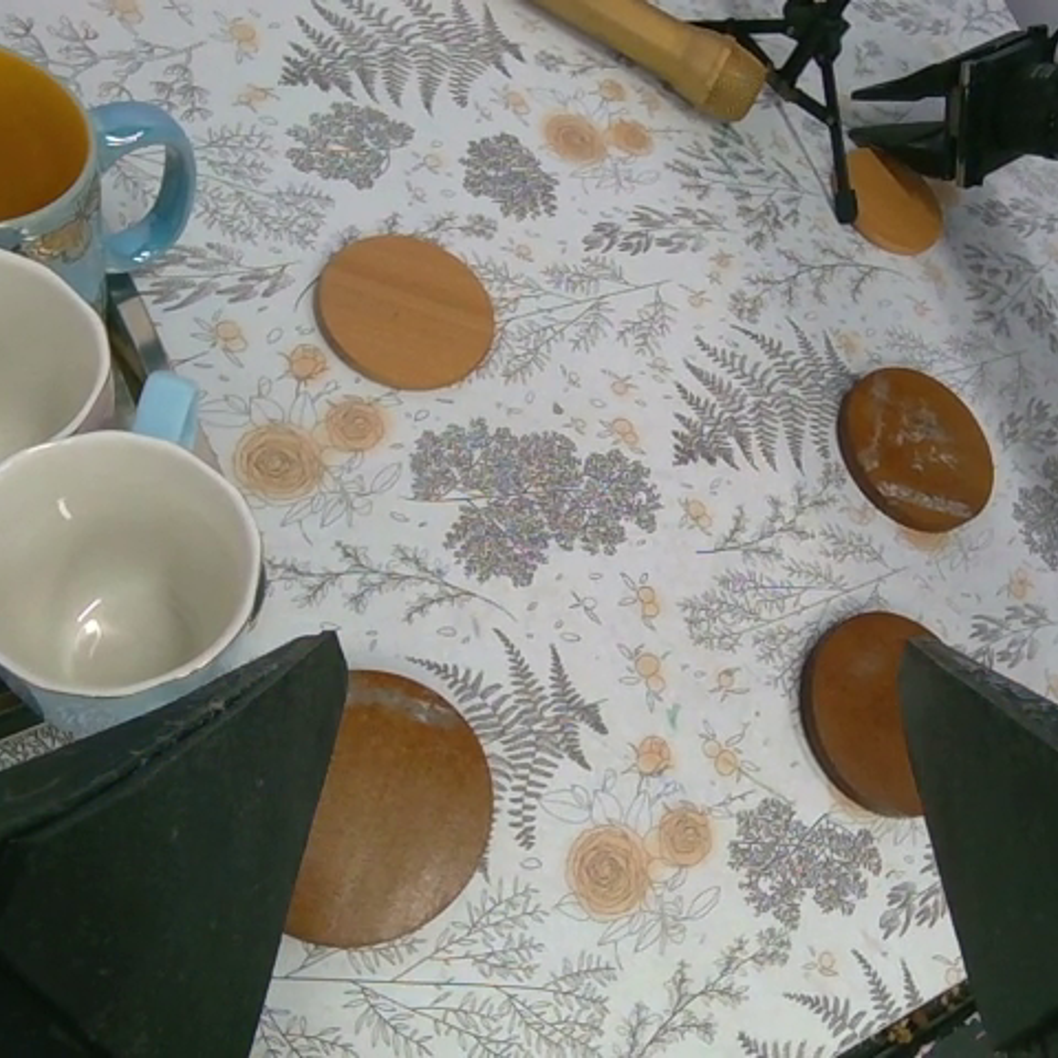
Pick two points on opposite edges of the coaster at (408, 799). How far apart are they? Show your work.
True size ≈ 10.1 cm
Edge pixels: (369, 944), (435, 695)
Apparent size = √((435 - 369)² + (944 - 695)²) = 258 px
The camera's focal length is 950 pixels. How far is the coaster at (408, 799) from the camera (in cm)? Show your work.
Distance = focal length × true size / apparent size = 950 × 10.1 / 258 = 37.2 cm
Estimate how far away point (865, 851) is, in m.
0.474
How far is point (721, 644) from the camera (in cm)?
48.7
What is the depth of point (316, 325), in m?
0.467
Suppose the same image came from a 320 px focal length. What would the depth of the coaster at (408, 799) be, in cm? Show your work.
Distance = focal length × true size / apparent size = 320 × 10.1 / 258 = 12.5 cm
